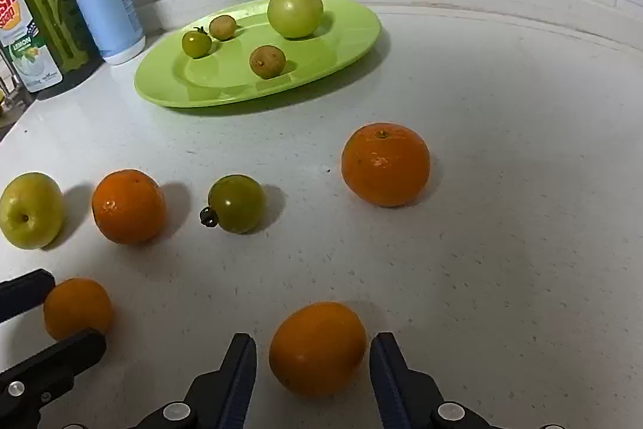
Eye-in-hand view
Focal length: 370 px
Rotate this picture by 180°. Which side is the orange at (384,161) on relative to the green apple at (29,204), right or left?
Left.
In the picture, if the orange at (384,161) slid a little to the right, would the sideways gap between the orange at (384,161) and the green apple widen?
Yes.
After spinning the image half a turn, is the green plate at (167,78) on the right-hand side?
Yes.
